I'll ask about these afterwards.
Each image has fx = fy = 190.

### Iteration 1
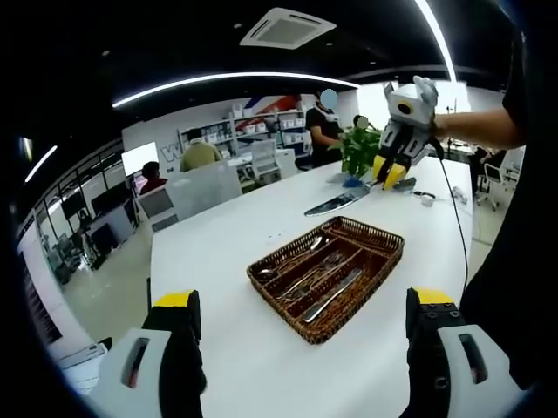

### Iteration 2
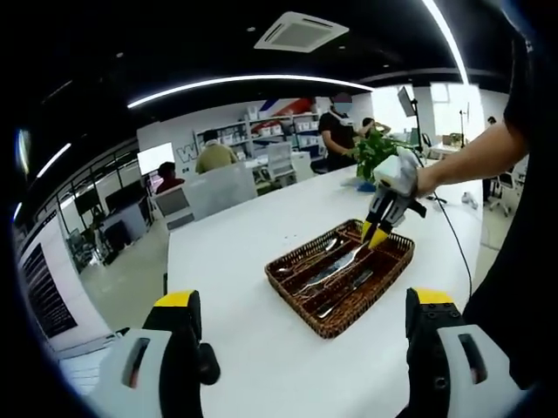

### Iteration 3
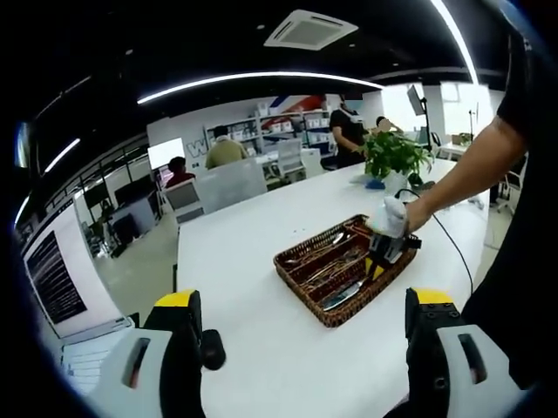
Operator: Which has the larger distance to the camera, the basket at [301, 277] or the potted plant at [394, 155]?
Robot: The more distant is the potted plant.
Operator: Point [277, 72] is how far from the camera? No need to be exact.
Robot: It's 3.44m away.
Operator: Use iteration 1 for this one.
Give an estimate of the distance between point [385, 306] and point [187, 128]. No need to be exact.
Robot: 5.84m
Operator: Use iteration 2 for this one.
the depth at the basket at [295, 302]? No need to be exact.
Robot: It's about 0.35m away.
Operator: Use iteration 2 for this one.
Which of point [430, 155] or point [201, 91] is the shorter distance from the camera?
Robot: Point [430, 155].
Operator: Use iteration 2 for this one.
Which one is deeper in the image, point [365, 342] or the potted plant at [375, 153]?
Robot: The more distant is the potted plant at [375, 153].
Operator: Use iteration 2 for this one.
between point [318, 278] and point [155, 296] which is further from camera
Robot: It's point [155, 296].
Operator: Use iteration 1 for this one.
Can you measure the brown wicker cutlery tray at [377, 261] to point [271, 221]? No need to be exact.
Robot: It's about 0.46m.
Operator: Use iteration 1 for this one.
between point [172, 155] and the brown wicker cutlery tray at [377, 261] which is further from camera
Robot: I think point [172, 155].
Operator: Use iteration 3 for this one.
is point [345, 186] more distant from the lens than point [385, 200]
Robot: yes
